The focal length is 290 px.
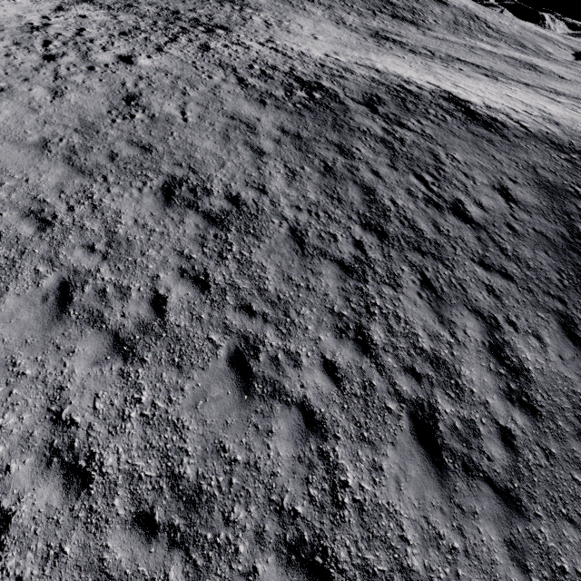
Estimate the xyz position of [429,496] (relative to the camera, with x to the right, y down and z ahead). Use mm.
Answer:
(2629, 3879, 5480)

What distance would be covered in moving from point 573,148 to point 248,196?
1830cm

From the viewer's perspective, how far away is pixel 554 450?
6.35m

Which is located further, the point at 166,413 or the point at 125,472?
the point at 166,413

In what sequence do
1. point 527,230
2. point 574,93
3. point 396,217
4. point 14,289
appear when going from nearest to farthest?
point 14,289 → point 396,217 → point 527,230 → point 574,93

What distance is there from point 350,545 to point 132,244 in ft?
25.5

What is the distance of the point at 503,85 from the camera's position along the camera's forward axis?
25.2 metres

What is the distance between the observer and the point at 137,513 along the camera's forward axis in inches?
179

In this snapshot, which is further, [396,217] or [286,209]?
[396,217]

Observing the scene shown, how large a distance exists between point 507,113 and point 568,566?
72.6ft

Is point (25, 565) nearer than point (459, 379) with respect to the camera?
Yes

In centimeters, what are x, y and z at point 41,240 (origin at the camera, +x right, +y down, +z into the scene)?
(-590, -119, 688)

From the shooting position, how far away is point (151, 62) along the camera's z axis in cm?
1437

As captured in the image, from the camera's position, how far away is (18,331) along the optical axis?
222 inches

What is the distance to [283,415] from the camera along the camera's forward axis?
18.9ft

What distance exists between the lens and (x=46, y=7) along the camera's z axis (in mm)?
18984

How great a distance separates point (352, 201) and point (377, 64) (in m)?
20.0

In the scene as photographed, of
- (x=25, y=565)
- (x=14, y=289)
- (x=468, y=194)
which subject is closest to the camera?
(x=25, y=565)

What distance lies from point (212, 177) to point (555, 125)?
845 inches

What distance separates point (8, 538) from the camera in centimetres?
412

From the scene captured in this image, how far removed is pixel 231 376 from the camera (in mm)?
6000

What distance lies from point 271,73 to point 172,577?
20.4 meters

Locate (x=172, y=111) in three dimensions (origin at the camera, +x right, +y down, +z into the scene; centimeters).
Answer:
(-469, -710, 1151)
